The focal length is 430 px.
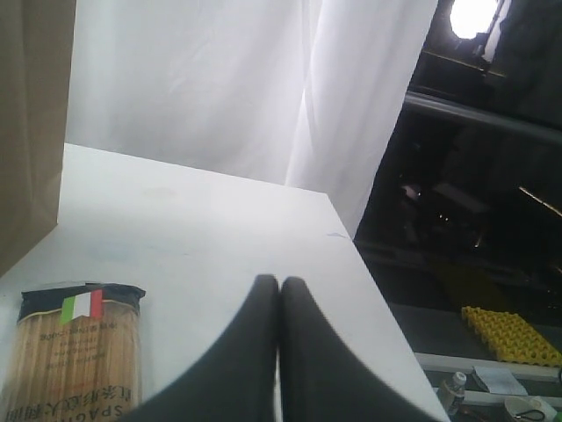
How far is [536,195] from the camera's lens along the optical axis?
98.46 inches

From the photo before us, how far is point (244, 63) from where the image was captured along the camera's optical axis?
2.501 feet

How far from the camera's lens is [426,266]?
2219 mm

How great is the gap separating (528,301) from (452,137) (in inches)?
35.16

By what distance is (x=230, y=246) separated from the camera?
56.1 centimetres

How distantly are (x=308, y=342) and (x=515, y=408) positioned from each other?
1.242 metres

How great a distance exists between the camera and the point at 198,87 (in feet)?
2.528

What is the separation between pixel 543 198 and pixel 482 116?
2.603 ft

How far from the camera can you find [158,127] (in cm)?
79.4

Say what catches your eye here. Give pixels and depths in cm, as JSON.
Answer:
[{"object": "spaghetti packet", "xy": [74, 360], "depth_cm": 31.0}]

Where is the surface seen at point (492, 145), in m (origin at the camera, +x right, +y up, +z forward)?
(1.139, 0.253, 2.340)

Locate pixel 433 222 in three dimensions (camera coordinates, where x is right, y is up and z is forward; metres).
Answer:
(0.900, -0.177, 2.548)

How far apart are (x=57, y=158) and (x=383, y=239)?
7.039ft

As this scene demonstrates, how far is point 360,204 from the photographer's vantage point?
36.01 inches

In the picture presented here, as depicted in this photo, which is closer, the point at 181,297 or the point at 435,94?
the point at 181,297

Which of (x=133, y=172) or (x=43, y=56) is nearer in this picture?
(x=43, y=56)

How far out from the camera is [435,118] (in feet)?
6.999

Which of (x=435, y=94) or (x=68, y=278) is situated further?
(x=435, y=94)
